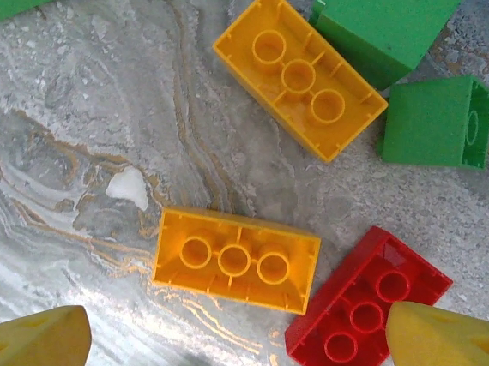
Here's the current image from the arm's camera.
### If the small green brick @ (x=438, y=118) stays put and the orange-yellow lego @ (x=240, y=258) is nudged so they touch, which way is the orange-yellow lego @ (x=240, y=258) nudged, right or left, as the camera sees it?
right

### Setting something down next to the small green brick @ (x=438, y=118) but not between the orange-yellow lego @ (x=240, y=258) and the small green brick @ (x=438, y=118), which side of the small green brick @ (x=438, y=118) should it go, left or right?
right

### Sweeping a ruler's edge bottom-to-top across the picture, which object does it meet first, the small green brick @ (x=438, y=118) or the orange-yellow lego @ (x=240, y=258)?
the orange-yellow lego

